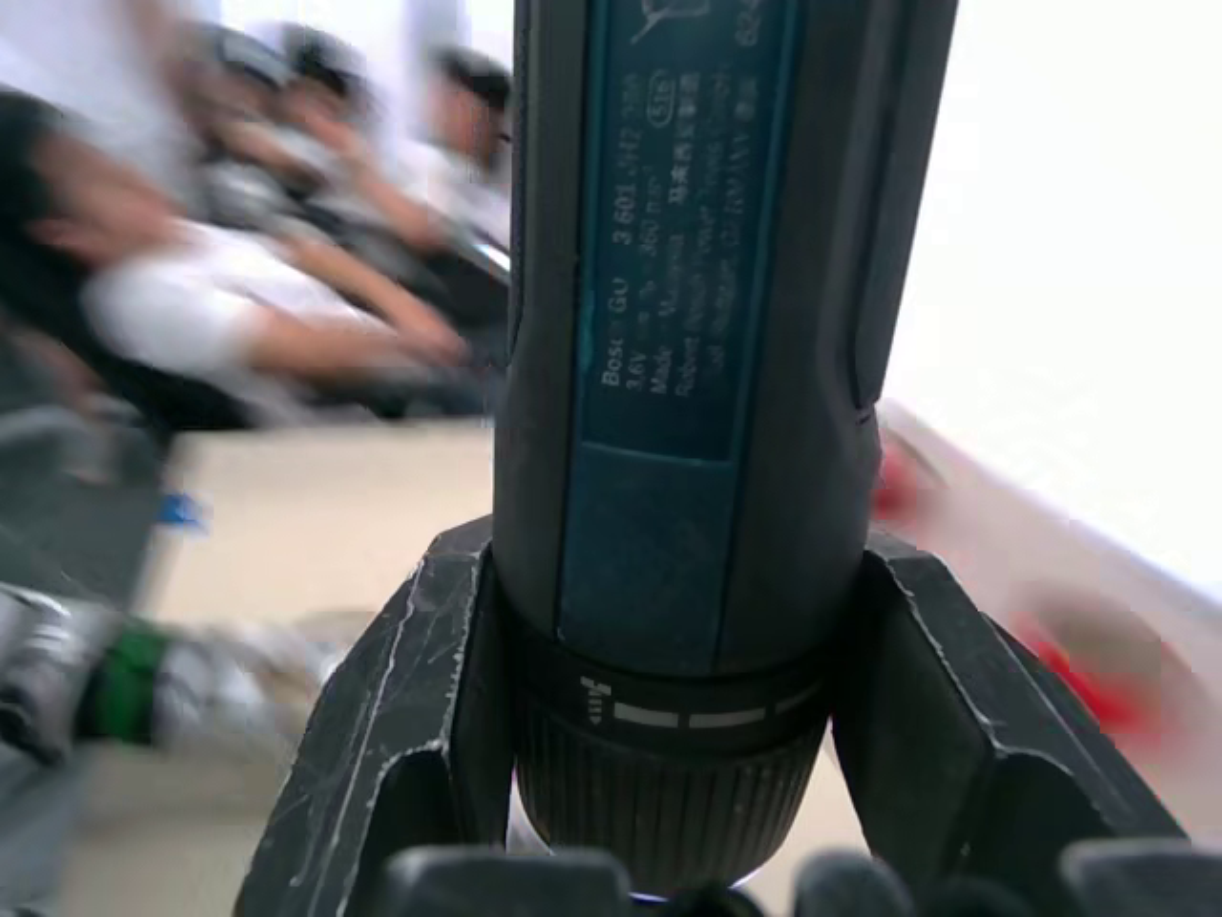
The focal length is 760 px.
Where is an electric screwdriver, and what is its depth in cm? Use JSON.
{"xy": [722, 153], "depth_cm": 5.5}
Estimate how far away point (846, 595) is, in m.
0.073
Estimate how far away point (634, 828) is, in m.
0.079
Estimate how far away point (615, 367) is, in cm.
6.1
